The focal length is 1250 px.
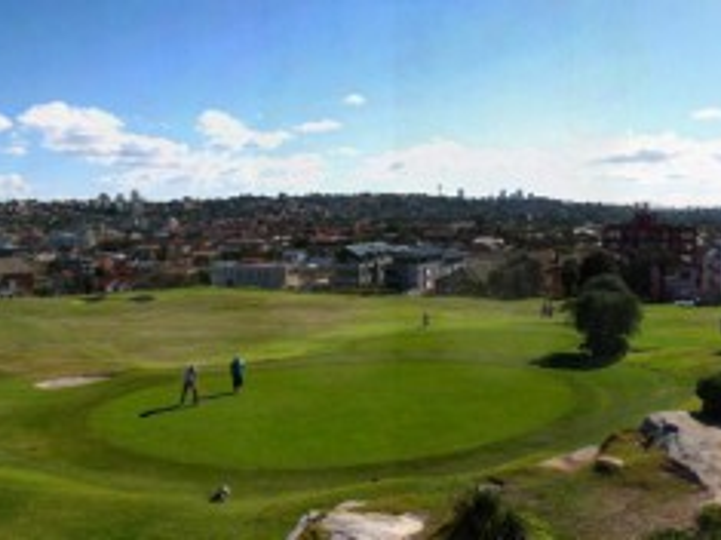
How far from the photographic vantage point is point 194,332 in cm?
6798

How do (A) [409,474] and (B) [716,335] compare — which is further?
(B) [716,335]

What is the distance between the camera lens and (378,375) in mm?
36216

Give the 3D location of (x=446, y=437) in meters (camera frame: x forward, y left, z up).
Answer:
(27.01, -1.67, -3.51)

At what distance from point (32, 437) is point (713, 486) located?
14652mm

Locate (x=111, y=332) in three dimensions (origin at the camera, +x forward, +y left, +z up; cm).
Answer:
(6848, 1389, -353)

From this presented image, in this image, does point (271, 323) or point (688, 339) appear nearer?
point (688, 339)

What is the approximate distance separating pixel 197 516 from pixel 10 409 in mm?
14044

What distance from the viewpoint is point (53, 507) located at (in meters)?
20.0

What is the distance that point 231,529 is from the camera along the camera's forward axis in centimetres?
1875

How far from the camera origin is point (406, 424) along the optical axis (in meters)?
28.1

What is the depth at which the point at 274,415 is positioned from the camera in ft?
96.6

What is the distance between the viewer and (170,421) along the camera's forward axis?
94.5 feet

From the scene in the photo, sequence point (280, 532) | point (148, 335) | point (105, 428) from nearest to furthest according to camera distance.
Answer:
point (280, 532) < point (105, 428) < point (148, 335)

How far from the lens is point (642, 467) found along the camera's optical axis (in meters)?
21.6

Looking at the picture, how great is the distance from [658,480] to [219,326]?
51.7 meters

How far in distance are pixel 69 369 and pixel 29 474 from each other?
22501mm

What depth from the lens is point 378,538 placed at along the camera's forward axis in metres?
17.2

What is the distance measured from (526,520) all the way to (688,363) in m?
24.6

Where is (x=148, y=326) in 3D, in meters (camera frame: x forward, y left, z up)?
(71.42, 12.30, -3.30)

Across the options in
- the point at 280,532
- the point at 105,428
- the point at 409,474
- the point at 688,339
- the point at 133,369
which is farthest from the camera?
the point at 688,339

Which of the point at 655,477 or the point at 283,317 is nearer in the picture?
the point at 655,477

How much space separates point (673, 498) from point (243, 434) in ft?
33.3
